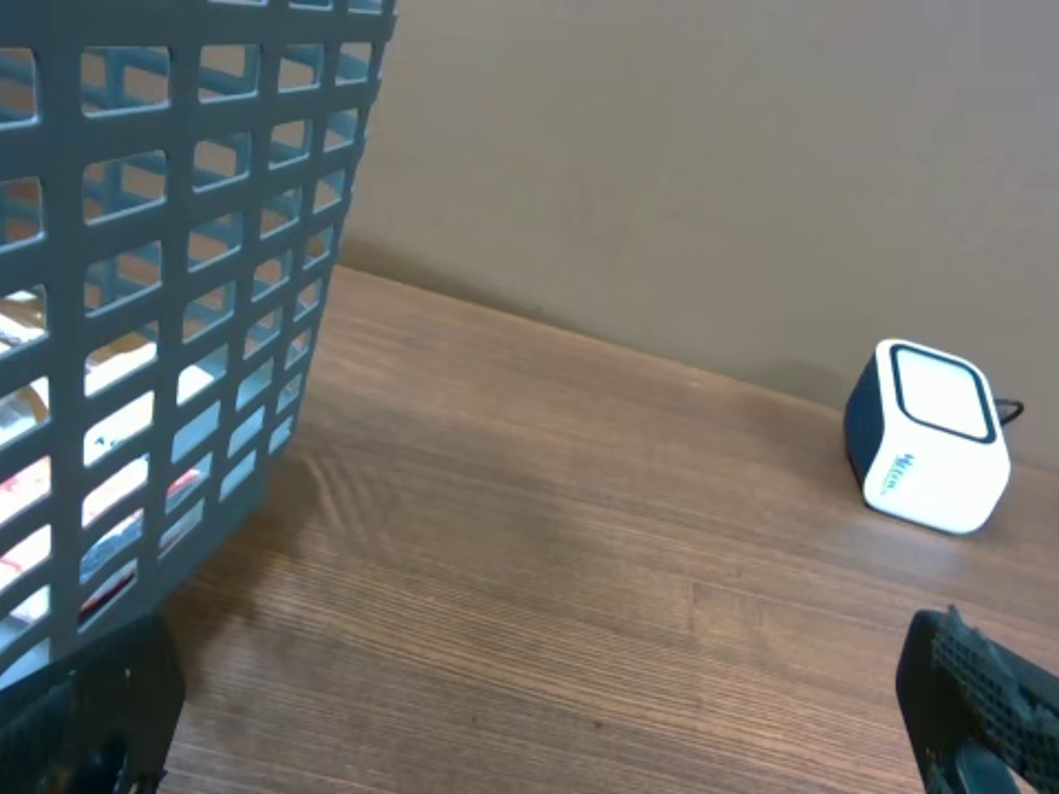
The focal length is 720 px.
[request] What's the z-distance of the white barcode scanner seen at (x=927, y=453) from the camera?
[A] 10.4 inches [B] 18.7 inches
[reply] [B] 18.7 inches
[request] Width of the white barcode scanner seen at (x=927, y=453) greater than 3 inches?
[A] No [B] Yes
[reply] [B] Yes
